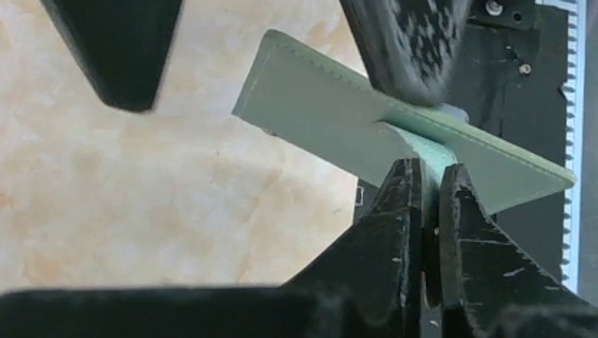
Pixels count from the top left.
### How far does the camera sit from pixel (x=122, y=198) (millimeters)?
413 millimeters

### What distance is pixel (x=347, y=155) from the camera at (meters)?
0.199 meters

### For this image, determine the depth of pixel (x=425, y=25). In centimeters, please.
8.9 centimeters

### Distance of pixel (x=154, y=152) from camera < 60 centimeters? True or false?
true

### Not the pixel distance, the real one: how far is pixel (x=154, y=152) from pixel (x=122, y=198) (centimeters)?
3.3 centimeters

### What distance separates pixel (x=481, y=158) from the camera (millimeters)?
186 millimeters

